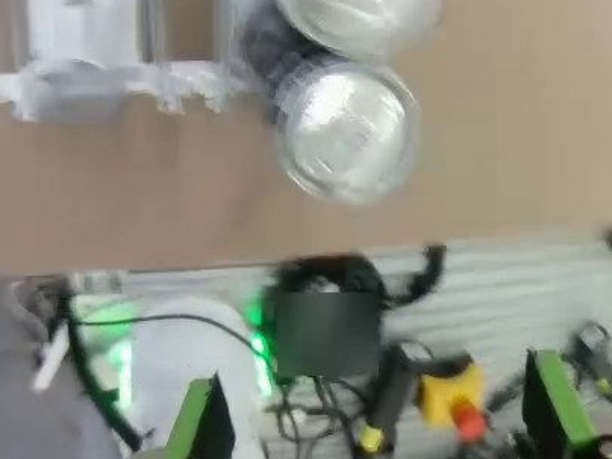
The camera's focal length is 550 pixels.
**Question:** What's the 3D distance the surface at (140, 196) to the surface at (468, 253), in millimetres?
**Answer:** around 410 mm

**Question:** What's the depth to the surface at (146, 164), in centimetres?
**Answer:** around 34.4 cm

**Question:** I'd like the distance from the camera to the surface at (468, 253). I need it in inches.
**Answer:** around 24.7 in

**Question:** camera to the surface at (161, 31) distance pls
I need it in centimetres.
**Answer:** around 29.8 cm

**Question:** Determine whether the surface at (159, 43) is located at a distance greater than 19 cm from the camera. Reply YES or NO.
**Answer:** YES

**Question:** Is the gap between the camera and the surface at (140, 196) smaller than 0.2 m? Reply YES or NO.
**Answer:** NO

